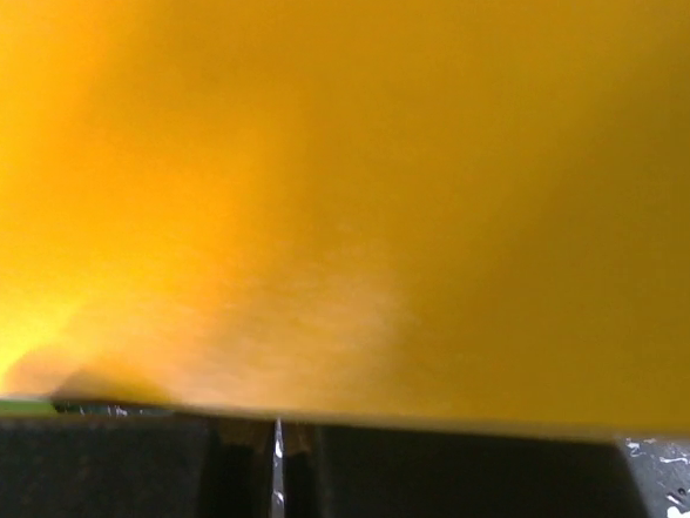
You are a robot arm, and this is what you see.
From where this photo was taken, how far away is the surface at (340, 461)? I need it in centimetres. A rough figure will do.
about 3 centimetres

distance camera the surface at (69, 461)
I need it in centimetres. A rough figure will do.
about 3 centimetres

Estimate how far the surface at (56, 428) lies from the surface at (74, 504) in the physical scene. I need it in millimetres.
about 6 millimetres

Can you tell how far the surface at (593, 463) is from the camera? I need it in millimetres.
about 34 millimetres

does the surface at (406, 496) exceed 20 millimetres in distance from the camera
yes

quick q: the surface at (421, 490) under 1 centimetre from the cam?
no

